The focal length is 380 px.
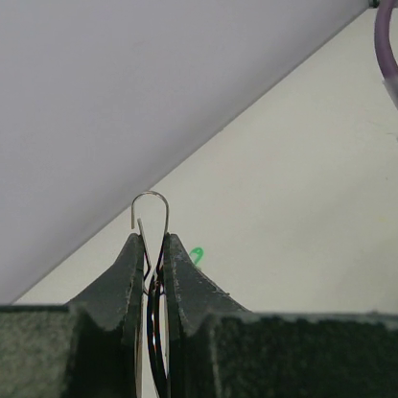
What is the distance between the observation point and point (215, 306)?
0.268 feet

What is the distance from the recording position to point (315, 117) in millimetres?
646

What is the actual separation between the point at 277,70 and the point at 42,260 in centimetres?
61.1

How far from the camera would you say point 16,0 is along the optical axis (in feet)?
1.697

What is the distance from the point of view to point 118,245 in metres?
0.659

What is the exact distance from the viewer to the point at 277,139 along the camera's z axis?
652 mm

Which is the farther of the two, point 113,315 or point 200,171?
point 200,171

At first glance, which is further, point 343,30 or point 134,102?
point 343,30

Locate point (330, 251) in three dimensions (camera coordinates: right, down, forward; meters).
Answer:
(0.155, 0.063, 0.465)

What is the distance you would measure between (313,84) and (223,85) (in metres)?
0.168

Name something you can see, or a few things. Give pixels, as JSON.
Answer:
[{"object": "keyring", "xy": [152, 213]}]

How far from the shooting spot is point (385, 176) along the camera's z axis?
50.3 cm

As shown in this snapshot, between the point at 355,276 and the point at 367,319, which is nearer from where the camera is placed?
the point at 367,319

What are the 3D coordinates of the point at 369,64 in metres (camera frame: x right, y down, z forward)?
(0.292, -0.231, 0.675)

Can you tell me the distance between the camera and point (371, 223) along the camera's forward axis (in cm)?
46.5

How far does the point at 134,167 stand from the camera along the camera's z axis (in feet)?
2.378

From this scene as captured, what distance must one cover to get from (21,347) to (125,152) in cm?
68.8

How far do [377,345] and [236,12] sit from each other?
75.4 centimetres
